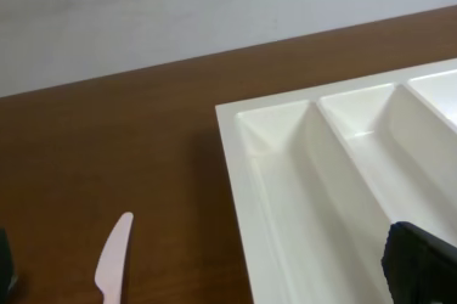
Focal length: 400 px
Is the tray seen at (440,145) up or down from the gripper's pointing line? It's down in the gripper's frame.
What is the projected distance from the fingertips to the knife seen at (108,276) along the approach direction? 14.0 cm more.
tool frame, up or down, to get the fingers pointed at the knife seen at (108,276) Move the gripper down.
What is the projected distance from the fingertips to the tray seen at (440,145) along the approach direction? 19.6 cm more.
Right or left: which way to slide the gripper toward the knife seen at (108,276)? Left for the knife seen at (108,276).
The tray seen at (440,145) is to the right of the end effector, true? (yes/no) Yes.
